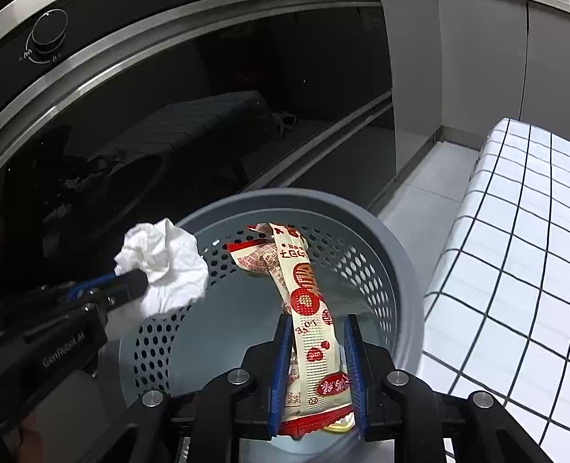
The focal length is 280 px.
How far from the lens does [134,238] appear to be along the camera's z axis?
171 mm

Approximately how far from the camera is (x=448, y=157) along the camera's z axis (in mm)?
999

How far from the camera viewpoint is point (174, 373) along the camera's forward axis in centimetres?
25.6

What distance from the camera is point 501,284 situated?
0.523 ft

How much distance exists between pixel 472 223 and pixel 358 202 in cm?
51.0

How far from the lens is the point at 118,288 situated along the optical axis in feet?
0.448

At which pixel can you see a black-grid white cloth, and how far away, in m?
[542, 233], 0.176 m

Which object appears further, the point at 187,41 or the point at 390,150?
the point at 390,150

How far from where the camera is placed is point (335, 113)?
0.522 metres

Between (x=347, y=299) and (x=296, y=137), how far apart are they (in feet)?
1.003

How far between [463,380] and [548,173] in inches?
11.82

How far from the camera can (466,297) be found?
162mm

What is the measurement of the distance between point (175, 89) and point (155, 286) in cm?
24.9

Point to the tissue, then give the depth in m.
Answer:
(166, 265), 0.174 m

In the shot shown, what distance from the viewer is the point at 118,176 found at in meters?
0.283

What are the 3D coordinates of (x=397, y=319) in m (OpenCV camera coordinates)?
(0.066, 0.052, 0.150)

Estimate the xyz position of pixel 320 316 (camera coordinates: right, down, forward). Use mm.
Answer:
(14, 35, 110)

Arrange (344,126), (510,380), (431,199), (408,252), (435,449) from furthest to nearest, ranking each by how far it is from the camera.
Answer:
(431,199) → (408,252) → (344,126) → (510,380) → (435,449)

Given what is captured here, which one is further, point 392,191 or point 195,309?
point 392,191
